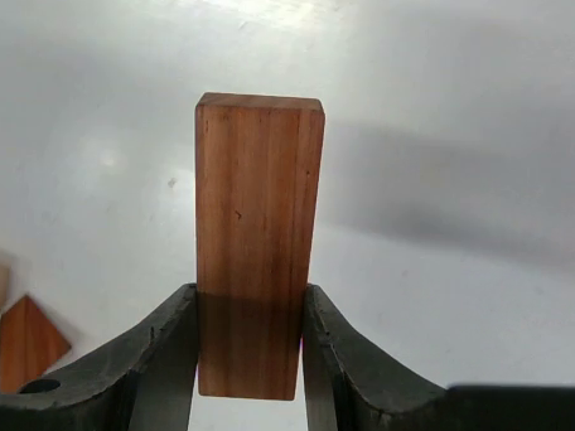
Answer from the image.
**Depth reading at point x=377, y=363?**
8.7 centimetres

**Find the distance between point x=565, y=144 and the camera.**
20.7 centimetres

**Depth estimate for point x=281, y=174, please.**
11.9 centimetres

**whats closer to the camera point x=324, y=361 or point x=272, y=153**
point x=324, y=361

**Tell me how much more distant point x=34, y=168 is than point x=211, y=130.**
14.5 centimetres

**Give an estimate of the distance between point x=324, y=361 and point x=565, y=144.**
16.9 centimetres

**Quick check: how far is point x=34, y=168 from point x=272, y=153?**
19.4 centimetres

